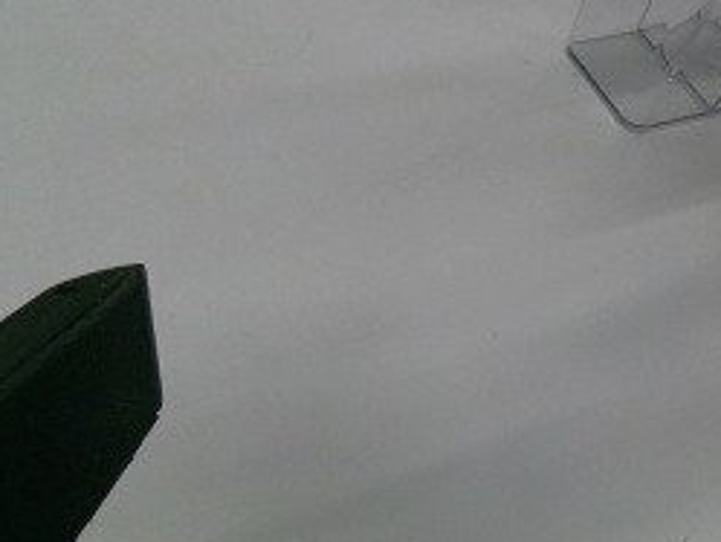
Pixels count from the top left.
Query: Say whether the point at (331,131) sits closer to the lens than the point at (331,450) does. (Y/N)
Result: N
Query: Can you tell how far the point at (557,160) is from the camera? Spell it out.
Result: twenty-five centimetres
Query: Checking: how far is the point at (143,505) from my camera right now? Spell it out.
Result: seventeen centimetres
